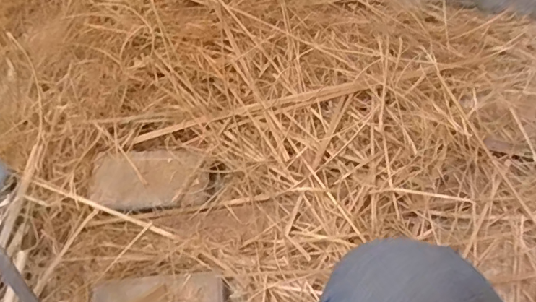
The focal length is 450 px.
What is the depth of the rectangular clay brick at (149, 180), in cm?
80.2
